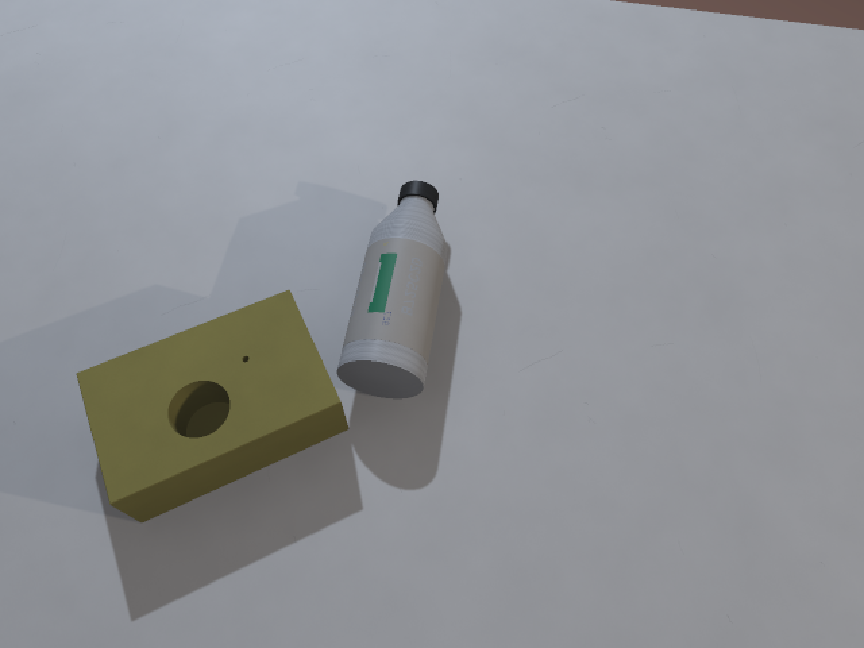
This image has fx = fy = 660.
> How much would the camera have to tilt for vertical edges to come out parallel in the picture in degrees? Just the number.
61
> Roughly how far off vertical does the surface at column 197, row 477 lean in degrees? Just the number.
0
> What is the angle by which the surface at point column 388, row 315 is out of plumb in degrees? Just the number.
89
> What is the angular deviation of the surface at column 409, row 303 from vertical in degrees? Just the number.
65
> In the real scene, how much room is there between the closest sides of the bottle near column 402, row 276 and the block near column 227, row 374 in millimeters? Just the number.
6
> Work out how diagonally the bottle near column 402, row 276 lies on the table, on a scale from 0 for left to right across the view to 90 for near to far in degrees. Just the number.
81
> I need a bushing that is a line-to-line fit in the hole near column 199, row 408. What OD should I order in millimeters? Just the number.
37
